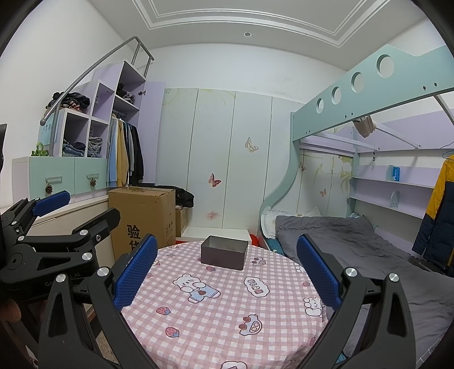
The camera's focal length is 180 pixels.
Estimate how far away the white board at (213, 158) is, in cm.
182.8
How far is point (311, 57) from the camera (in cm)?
164.9
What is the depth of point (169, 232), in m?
1.215
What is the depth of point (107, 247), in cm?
104.6
